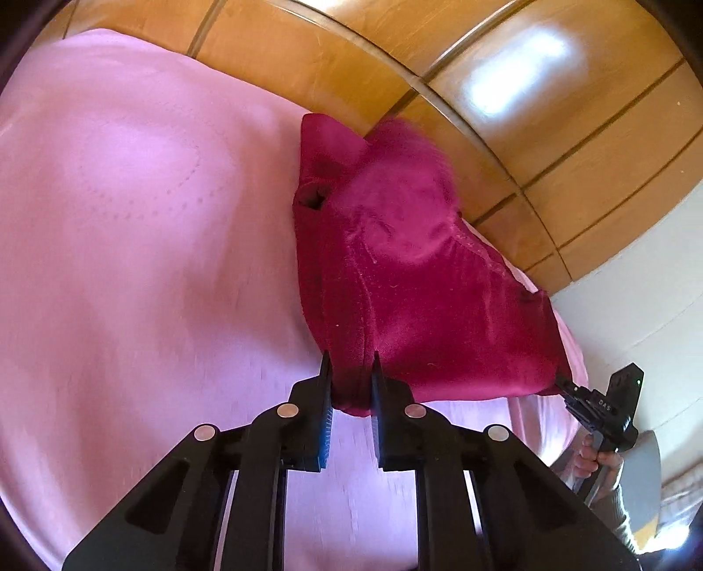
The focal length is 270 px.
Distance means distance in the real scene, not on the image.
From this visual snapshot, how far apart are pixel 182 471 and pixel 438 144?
57.9 centimetres

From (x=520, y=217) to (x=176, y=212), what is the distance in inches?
30.47

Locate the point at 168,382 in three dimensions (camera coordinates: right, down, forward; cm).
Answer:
(-8.0, 3.9, 9.1)

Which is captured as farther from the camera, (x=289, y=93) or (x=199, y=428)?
(x=289, y=93)

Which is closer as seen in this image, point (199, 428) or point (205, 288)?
point (199, 428)

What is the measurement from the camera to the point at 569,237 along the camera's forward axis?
67.8 cm

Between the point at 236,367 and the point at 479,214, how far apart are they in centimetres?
68.1

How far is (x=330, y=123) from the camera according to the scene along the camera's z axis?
258mm

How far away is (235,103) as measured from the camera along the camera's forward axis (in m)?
0.227

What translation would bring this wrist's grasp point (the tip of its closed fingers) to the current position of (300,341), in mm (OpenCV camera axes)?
(-29, -8, 14)

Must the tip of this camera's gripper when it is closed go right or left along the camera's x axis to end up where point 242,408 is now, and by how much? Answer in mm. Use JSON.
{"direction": "left", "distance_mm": 50}

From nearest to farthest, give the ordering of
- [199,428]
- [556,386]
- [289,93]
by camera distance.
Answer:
[199,428], [556,386], [289,93]

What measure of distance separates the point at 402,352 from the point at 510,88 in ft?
1.718

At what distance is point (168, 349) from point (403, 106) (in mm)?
494

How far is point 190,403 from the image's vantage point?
0.093 metres

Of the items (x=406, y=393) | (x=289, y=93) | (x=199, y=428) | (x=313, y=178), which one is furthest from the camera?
(x=289, y=93)

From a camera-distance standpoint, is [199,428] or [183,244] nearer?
[199,428]

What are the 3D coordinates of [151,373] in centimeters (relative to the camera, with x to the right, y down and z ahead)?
(-8.6, 3.5, 8.8)

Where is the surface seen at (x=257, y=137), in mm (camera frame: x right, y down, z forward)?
(-92, -147, 214)

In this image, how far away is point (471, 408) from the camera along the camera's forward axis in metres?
0.211

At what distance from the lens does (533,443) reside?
25.8cm

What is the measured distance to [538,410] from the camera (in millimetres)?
306

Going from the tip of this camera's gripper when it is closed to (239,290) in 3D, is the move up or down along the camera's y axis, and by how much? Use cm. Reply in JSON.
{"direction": "up", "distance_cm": 3.6}

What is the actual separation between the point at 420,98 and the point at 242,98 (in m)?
0.306

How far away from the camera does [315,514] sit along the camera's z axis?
0.323ft

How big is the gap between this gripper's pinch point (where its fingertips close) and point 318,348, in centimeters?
2.8

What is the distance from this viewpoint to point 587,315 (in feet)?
2.793
